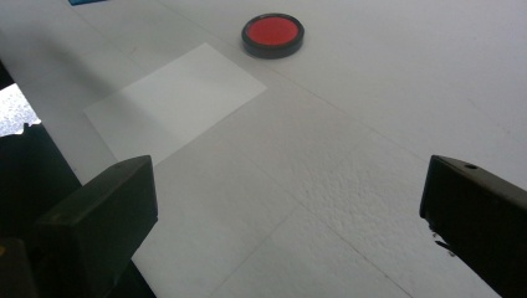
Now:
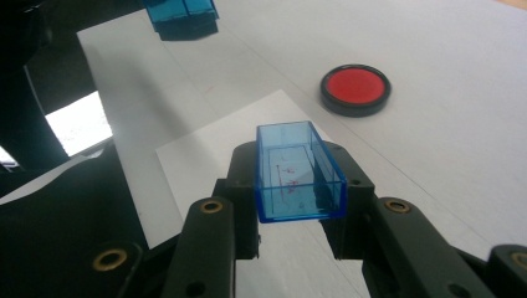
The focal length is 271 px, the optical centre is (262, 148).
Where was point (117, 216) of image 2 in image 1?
[49, 177]
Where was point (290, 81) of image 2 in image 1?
[213, 35]
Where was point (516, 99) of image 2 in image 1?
[402, 31]
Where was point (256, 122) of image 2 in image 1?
[184, 73]
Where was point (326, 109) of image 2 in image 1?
[249, 55]
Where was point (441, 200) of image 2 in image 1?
[350, 112]
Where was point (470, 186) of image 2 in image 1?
[371, 99]
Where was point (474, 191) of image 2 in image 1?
[374, 102]
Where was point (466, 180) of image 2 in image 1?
[368, 95]
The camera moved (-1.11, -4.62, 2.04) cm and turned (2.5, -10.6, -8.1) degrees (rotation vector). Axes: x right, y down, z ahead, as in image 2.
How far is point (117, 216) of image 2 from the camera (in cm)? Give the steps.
Match in image 1: (49, 177)
Lens distortion: small
With the camera's turn undone = (49, 177) rotated by (-2.5, 10.6, 8.1) degrees = (118, 161)
Disparity in y = 161 - 216 = -55 px
Pixels from centre = 161 - 148 = 13 px
Depth = (focal length * move down - pixels from centre * move ahead) / disparity = (271 * (-4.62) - 13 * 2.04) / (-55) = (-1252.02 - 26.52) / (-55) = -1278.54 / (-55) = 23.2 cm
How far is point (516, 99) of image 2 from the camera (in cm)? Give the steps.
Match in image 1: (402, 31)
Lens distortion: small
With the camera's turn undone = (402, 31) rotated by (-2.5, 10.6, 8.1) degrees = (487, 57)
Disparity in y = 57 - 99 = -42 px
Pixels from centre = 57 - 148 = -91 px
Depth = (focal length * move down - pixels from centre * move ahead) / disparity = (271 * (-4.62) - (-91) * 2.04) / (-42) = (-1252.02 - (-185.64)) / (-42) = -1066.38 / (-42) = 25.4 cm
